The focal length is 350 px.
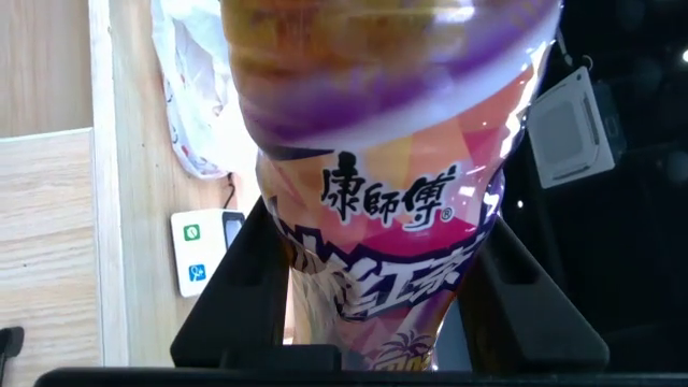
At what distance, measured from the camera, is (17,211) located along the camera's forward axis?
25.4cm

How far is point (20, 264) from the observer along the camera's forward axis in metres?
0.242

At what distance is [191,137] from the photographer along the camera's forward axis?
0.421 meters

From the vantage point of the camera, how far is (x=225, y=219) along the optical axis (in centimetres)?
38.1

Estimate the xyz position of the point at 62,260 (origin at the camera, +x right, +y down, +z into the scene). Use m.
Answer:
(-0.195, 0.047, 0.245)

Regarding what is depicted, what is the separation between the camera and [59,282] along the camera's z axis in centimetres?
24.1

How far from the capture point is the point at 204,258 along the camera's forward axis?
35.9 centimetres

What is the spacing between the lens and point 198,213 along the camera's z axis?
1.200 ft

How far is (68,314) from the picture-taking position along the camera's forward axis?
9.32 inches

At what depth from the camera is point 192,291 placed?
352 mm
